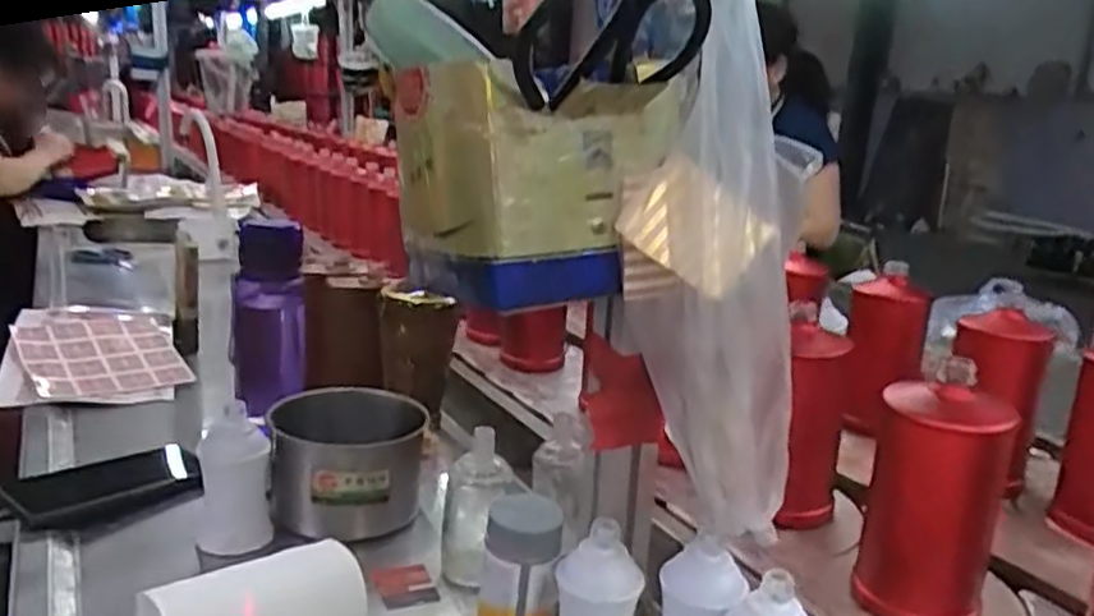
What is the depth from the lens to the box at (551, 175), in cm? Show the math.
Edge pixels: (394, 113), (679, 113)
Real span across the line of sight ≈ 17.7 cm
Span in pixels = 679 - 394 = 285 px
Focal length ≈ 850 px
Depth = focal length × real span / span in pixels = 850 × 17.7 / 285 = 52.8 cm
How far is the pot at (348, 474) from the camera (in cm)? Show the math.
Edge pixels: (265, 423), (430, 423)
Real span across the line of sight ≈ 14.9 cm
Span in pixels = 430 - 265 = 165 px
Depth = focal length × real span / span in pixels = 850 × 14.9 / 165 = 76.8 cm
